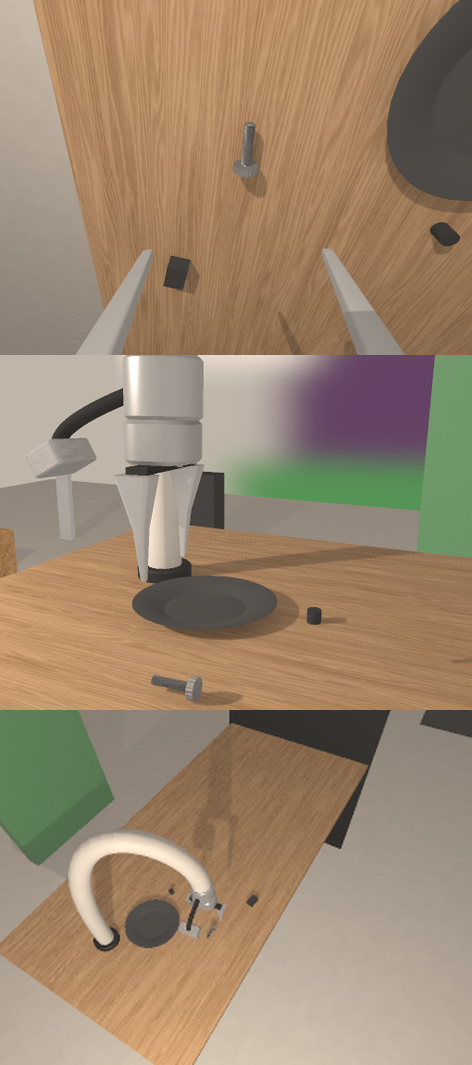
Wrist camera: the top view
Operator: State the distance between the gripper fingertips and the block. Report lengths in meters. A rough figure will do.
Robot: about 0.23 metres
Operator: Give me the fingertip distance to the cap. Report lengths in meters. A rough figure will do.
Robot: about 0.27 metres
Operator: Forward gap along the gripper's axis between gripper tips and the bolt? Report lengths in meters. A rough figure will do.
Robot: about 0.12 metres
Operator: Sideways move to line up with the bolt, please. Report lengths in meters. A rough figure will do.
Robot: 0.01 metres to the right
